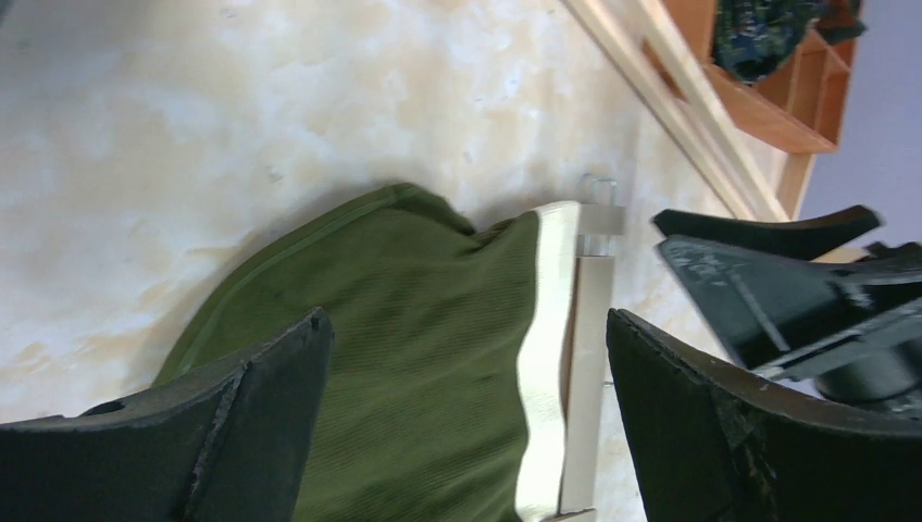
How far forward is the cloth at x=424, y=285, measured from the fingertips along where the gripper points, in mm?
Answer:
Estimated 65 mm.
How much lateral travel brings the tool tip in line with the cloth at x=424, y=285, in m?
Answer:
Estimate: 0.023 m to the left.
